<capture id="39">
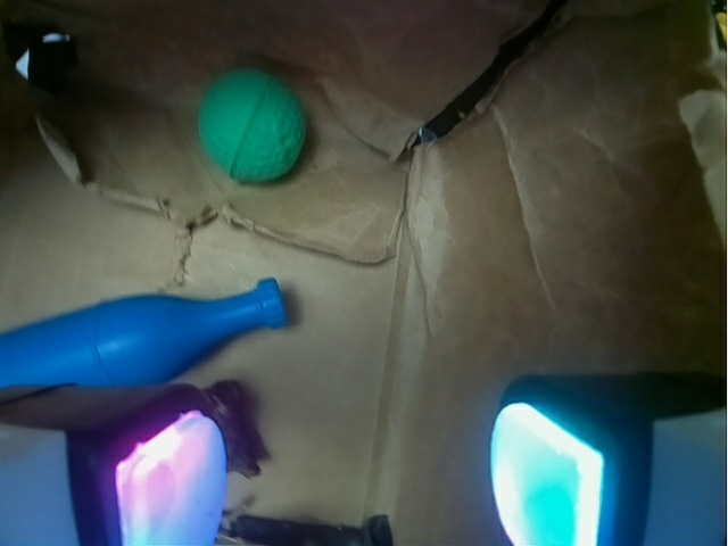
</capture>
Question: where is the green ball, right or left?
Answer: left

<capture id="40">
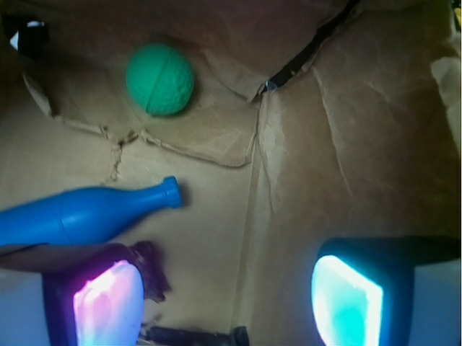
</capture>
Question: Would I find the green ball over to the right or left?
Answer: left

